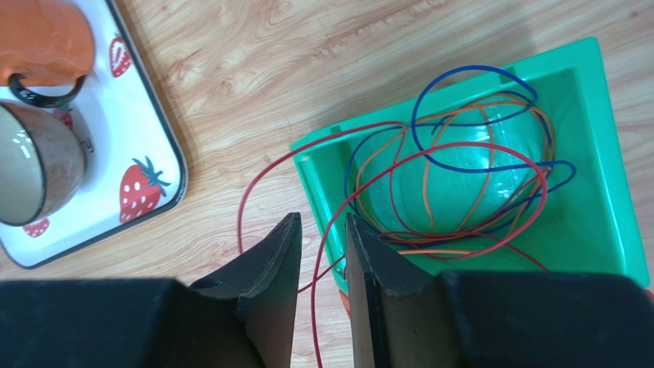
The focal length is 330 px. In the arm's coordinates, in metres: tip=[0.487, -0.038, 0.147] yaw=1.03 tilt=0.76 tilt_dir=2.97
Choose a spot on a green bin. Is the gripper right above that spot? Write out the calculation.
Green bin: pixel (599, 176)
Where the gripper would land: (368, 181)
Gap right in the picture ≈ 0.118 m
Gap up in the picture ≈ 0.019 m
Picture right, in the arm's axes = (cos(yaw), sin(yaw)) = (cos(1.03), sin(1.03)) = (0.515, 0.857)
Picture up, in the arm's axes = (-sin(yaw), cos(yaw)) = (-0.857, 0.515)
Move = gap right × picture right + gap up × picture up = 0.118 × (0.515, 0.857) + 0.019 × (-0.857, 0.515) = (0.044, 0.111) m
Target = tip + move = (0.487, -0.038) + (0.044, 0.111) = (0.531, 0.073) m
Length of the move = √(0.044² + 0.111²) = 0.119 m
Lined up (within 0.02 m)? 0.119 ≥ 0.02, so no
